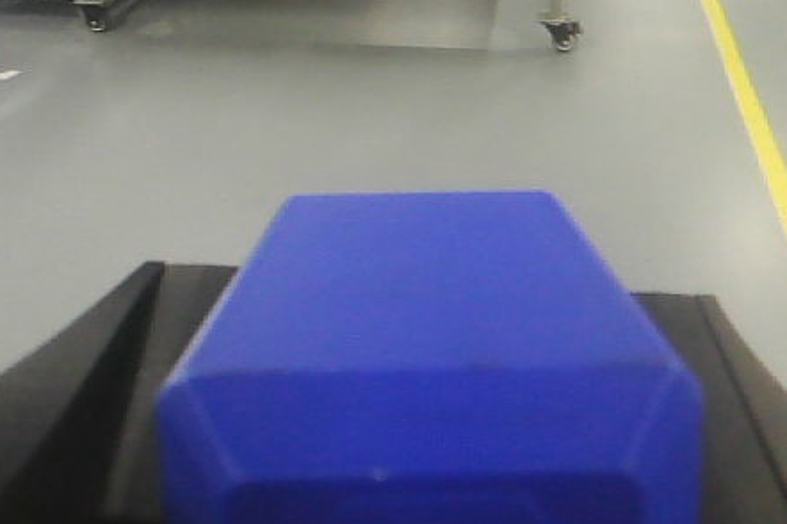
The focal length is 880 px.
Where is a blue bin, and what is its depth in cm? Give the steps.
Position in the image: (424, 396)
Edge pixels: (159, 405), (700, 405)
Apparent size = 700 - 159 = 541 px
Physical size: about 4.3 cm
Distance from the camera = focal length * physical size / apparent size = 880 * 4.3 / 541 = 7.0 cm
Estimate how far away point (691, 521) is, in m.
0.07
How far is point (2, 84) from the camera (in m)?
2.47
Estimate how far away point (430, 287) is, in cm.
8.7
